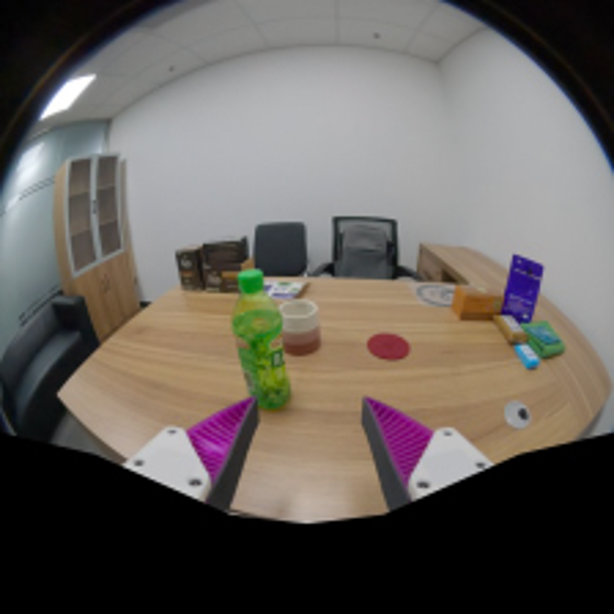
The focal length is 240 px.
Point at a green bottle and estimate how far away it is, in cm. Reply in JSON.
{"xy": [256, 319], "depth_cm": 27.2}
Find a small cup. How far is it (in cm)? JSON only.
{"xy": [302, 327], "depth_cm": 42.2}
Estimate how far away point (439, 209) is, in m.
1.582
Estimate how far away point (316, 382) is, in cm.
37.8
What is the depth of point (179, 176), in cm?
168.2
